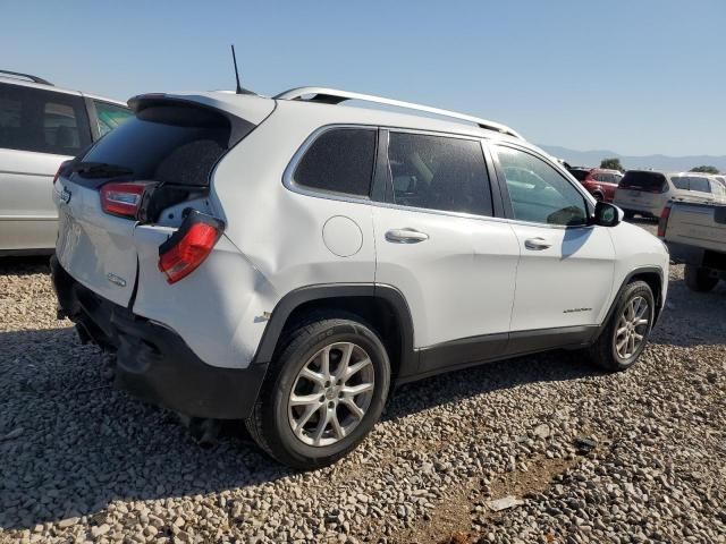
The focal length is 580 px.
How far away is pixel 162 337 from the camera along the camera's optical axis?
240 cm

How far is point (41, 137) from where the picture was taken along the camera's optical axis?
5.42 m

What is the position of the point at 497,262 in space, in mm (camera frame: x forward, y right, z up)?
(3379, 788, 57)

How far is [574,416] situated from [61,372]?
3296 mm

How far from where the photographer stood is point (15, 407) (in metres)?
3.14

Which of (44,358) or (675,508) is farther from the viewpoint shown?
(44,358)

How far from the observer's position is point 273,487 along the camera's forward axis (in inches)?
107

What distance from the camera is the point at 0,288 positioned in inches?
207

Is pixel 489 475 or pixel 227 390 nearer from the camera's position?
pixel 227 390

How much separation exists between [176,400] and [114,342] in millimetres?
473

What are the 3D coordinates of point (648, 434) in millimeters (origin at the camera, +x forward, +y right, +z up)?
(3578, 1771, -1011)

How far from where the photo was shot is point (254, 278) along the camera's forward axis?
2.44 m

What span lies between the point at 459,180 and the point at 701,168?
203 feet

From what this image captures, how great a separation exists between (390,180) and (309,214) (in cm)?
59

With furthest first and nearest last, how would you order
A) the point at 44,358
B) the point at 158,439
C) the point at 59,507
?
1. the point at 44,358
2. the point at 158,439
3. the point at 59,507

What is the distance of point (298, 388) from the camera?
9.18ft

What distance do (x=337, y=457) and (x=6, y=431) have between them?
1.69 metres

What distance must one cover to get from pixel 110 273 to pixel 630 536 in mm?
2639

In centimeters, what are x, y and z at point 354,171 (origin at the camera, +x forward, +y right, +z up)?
(289, -4, 50)

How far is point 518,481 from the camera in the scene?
9.89 feet

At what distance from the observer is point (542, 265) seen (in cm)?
369

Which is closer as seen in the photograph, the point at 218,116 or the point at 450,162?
the point at 218,116

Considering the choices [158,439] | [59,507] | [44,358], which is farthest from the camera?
[44,358]
